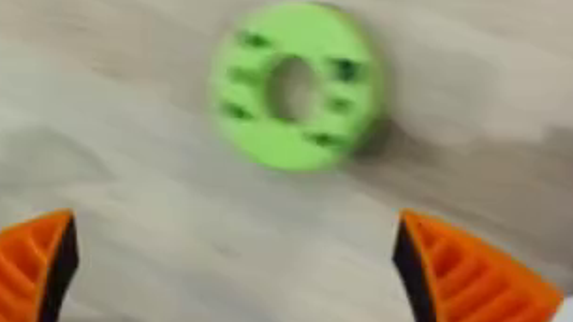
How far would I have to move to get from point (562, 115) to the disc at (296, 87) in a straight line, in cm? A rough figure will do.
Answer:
It comes to 13 cm.
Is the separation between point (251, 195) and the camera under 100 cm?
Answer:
yes
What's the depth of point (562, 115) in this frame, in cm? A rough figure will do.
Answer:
It's 33 cm away.
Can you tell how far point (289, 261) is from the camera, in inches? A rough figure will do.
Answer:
Estimated at 16 in.
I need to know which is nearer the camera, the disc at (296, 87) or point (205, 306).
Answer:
Looks like the disc at (296, 87).
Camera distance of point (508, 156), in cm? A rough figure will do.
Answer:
Depth: 34 cm.
